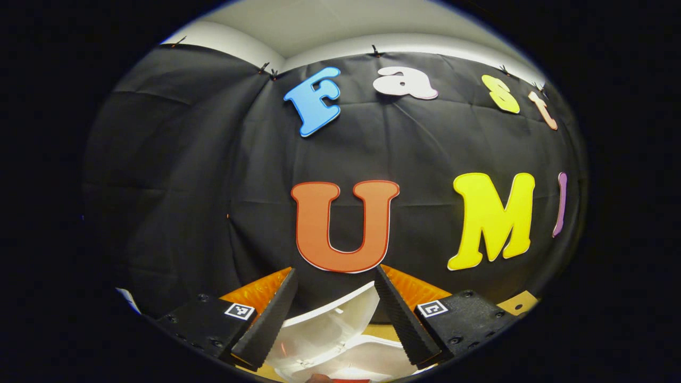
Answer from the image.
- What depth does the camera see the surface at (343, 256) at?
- 43.2 cm
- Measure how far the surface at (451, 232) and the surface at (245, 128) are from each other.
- 78.9 cm
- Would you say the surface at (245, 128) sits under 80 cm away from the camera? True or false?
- true
